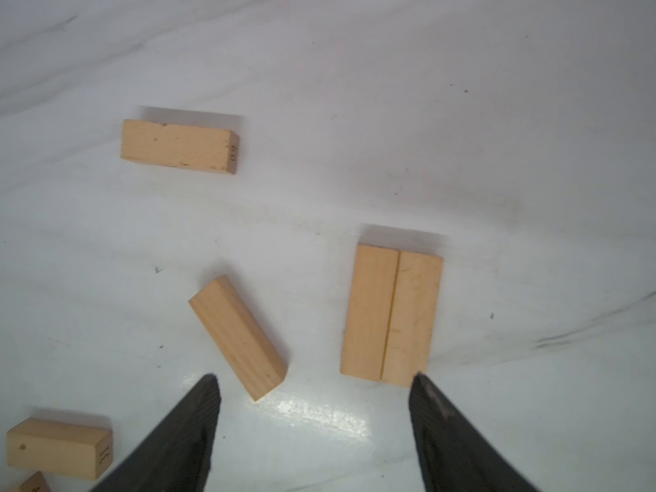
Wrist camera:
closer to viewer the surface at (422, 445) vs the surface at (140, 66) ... The surface at (422, 445).
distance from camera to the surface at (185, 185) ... 186 millimetres.
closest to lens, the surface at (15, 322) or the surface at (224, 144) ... The surface at (224, 144).
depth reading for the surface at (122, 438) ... 205 millimetres.
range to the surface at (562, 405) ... 179 millimetres.
